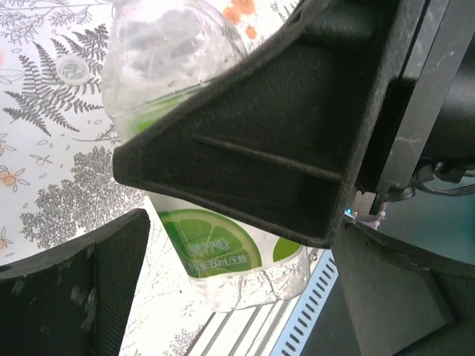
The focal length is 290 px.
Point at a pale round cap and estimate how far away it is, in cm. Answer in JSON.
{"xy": [74, 69], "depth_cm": 33.2}
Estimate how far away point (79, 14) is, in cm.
34.9
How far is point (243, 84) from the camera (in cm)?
8.5
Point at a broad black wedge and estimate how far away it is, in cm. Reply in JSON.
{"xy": [283, 133], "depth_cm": 8.9}
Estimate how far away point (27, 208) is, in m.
0.284
